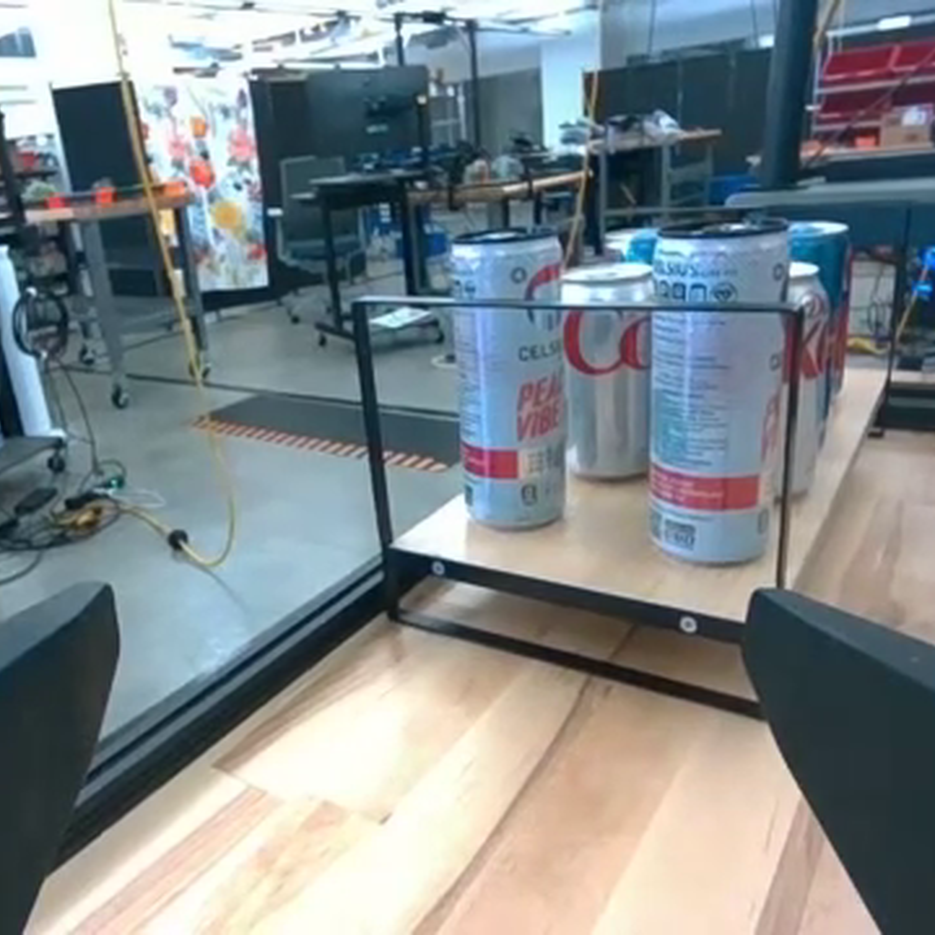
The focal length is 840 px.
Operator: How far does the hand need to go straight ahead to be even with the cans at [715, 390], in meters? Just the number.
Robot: 0.275
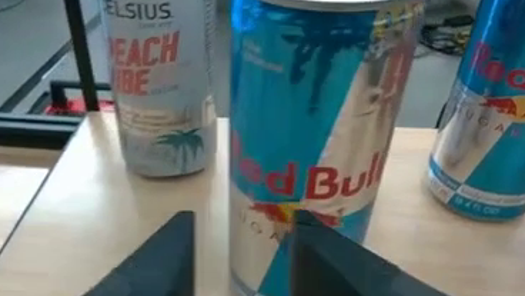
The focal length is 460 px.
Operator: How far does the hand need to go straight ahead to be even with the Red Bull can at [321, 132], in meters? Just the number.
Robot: 0.027
